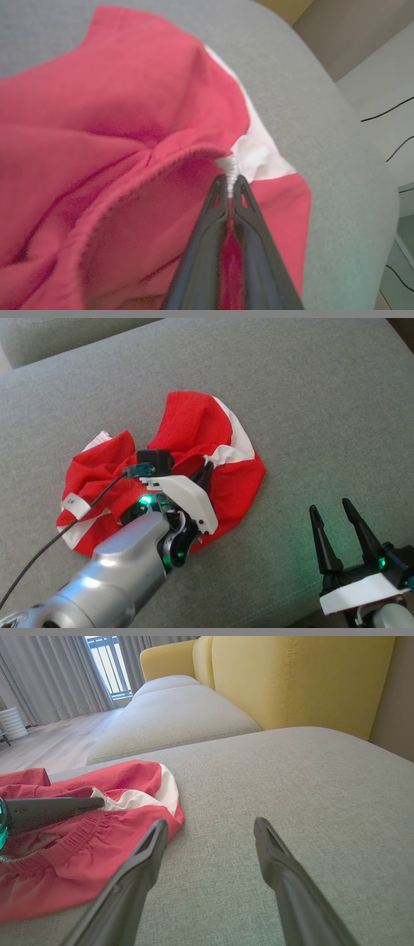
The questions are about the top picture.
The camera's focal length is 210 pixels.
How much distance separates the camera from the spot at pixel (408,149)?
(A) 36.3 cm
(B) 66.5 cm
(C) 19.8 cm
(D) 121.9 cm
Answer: (B) 66.5 cm
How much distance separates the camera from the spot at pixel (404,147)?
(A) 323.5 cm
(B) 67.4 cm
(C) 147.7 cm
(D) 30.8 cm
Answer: (B) 67.4 cm
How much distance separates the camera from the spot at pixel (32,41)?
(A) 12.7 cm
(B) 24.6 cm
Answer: (A) 12.7 cm
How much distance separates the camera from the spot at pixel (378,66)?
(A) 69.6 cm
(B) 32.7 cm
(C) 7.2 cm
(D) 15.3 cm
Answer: (A) 69.6 cm
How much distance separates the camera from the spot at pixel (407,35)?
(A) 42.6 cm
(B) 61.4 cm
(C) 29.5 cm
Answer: (B) 61.4 cm
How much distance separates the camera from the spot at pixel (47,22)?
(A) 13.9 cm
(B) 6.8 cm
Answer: (A) 13.9 cm
